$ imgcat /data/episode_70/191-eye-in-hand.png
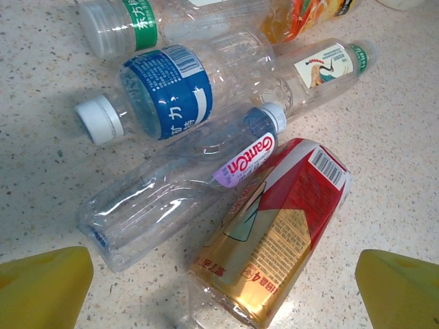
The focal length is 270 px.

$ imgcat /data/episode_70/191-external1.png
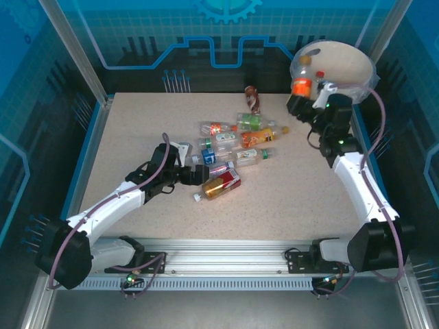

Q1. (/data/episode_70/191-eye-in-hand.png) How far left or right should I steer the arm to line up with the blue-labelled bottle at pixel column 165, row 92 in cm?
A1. left: 3.9 cm

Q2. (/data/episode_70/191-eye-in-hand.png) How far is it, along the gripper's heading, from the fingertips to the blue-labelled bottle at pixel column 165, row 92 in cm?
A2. 11.0 cm

